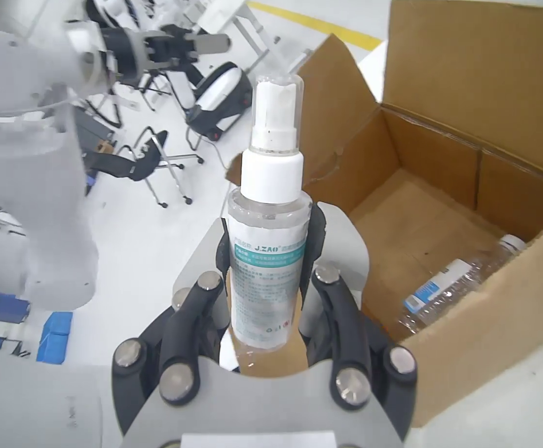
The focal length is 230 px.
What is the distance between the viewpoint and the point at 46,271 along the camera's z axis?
0.35 metres

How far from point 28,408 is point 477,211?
631mm

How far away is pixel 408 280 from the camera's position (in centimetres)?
36.1

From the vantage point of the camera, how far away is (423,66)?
0.24 m

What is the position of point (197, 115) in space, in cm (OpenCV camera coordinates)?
(-64.2, -92.5, 197.3)

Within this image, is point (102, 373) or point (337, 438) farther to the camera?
point (102, 373)

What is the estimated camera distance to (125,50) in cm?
25.0

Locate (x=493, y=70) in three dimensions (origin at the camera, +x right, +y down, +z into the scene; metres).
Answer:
(0.195, -0.135, 0.187)

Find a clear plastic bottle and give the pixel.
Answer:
[455, 280]

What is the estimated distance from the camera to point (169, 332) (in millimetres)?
68

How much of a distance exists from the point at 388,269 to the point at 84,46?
1.624ft

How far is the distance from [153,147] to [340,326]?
222.6 cm

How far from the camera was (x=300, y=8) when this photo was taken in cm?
225.2

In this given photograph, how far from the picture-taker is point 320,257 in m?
0.09

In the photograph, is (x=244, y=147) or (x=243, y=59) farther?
(x=243, y=59)

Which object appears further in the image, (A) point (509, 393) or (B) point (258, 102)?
(A) point (509, 393)

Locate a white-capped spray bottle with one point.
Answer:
[264,205]

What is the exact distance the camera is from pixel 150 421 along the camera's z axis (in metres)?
0.05

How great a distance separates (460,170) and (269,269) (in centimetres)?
31.1
